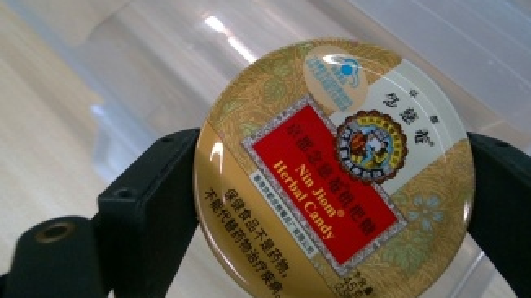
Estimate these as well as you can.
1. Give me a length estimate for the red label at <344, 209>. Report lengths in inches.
1.2 inches
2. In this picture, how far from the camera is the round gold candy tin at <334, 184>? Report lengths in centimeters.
7.3 centimeters
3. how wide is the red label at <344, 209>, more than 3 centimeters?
No
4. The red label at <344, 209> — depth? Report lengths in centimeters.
7.3 centimeters
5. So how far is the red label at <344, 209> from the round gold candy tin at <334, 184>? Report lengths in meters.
0.005 meters
